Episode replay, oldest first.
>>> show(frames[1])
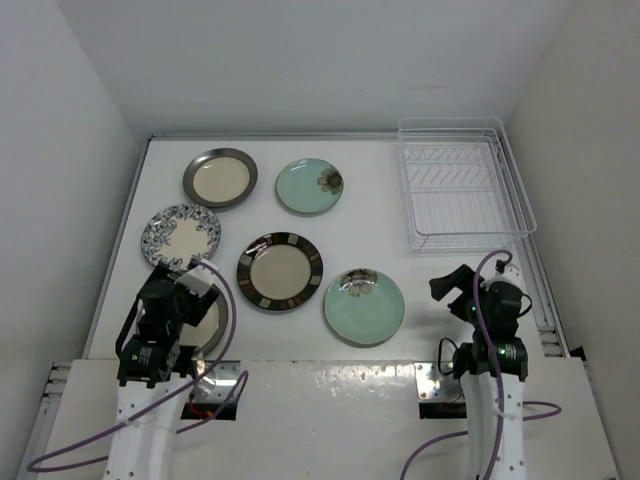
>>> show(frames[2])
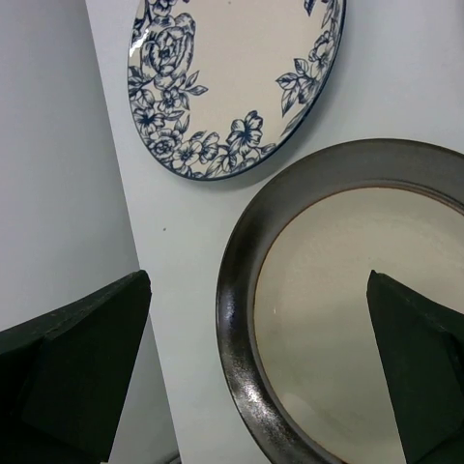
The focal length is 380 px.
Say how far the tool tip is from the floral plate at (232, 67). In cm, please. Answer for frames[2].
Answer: 21.4cm
